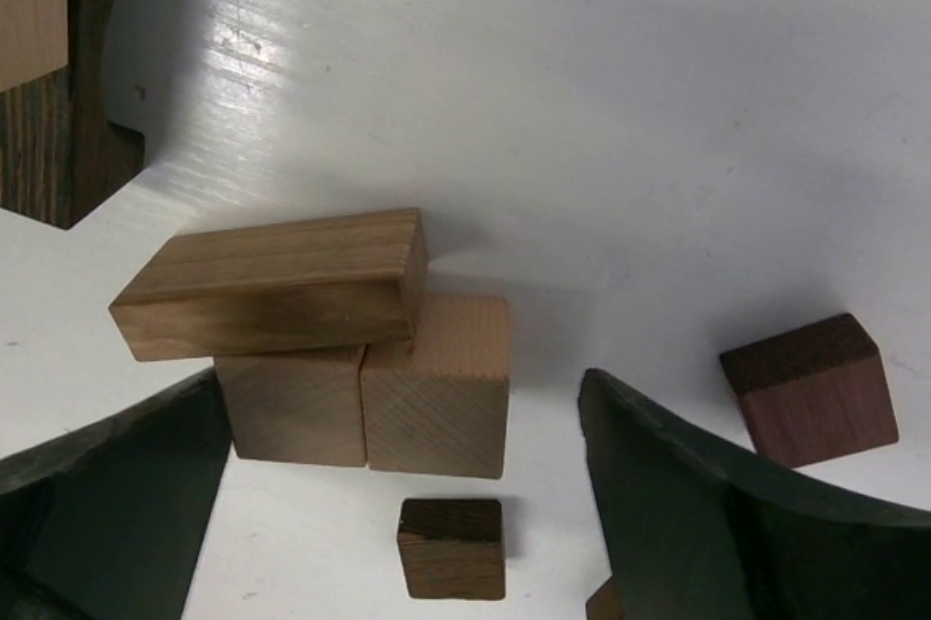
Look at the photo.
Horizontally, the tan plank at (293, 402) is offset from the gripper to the left.
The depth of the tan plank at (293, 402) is 13.2cm.
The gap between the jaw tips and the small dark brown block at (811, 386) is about 8.9cm.
